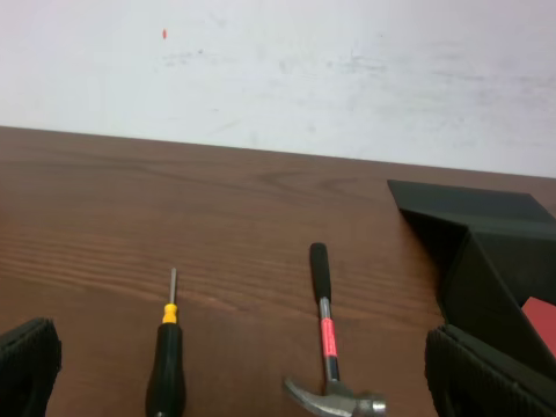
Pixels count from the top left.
How far is the screwdriver at (166,389) from me, looking through this camera in centimetres? Answer in a sentence. Answer: The range from the camera to the screwdriver at (166,389) is 24 cm.
Determine the vertical component, in the gripper camera image, of the screwdriver at (166,389)'s offset from the gripper's pointing line. Use centimetres. Answer in a sentence. Answer: In gripper coordinates, the vertical delta from the gripper's pointing axis to the screwdriver at (166,389) is 14 cm down.
Relative to the hand, does the screwdriver at (166,389) fall on the left or right? Answer in a sentence. Answer: To line up with the screwdriver at (166,389), the gripper must shift left.
